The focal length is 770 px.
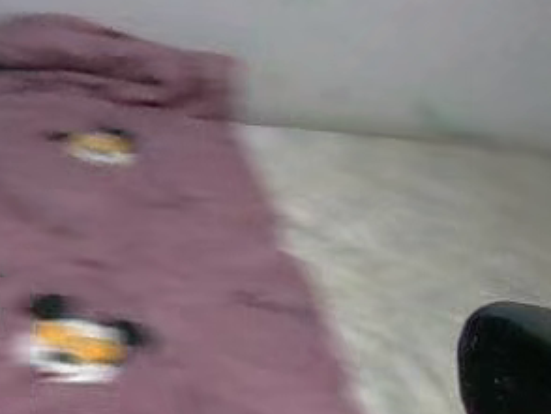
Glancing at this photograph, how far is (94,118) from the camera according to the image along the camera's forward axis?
3.782 feet

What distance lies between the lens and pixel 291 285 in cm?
85.0

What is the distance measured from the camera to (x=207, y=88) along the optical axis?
1258mm

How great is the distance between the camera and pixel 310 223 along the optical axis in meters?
1.072

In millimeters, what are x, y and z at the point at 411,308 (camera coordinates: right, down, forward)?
(157, 120, 912)

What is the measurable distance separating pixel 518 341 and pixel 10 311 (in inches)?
26.96

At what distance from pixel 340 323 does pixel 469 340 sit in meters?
0.759

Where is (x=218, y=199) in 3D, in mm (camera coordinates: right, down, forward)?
(-78, -9, 1003)

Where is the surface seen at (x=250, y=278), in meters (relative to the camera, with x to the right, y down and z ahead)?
(-0.030, 0.079, 0.842)

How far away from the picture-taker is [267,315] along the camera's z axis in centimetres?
78.5

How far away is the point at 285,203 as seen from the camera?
1116 mm

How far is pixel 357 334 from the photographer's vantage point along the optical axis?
0.838 m

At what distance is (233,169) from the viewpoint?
1106 mm

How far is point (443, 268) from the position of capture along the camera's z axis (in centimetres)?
102.8
